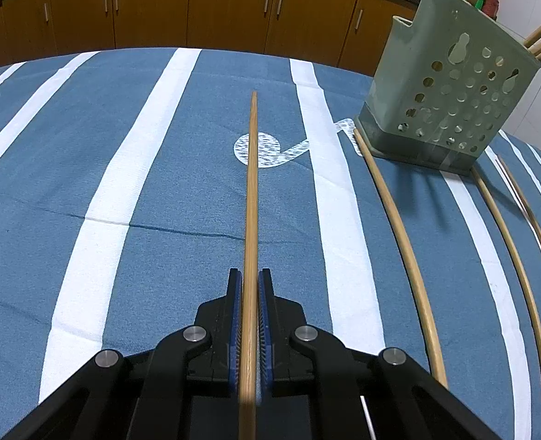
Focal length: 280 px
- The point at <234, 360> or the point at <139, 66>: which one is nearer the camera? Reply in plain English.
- Going with the point at <234, 360>.
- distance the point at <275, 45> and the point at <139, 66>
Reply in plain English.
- Around 1.186 m, point to point.
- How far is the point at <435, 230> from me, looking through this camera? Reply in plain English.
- Approximately 0.182 m.
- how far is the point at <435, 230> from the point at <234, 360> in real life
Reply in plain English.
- I'd say 0.171 m.
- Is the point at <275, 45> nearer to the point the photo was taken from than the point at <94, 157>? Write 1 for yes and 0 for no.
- 0
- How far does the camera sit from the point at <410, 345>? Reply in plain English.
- The depth is 0.129 m.
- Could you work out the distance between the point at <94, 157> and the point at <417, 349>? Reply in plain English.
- Just about 0.229 m.
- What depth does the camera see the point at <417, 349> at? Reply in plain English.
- It's about 0.127 m away.
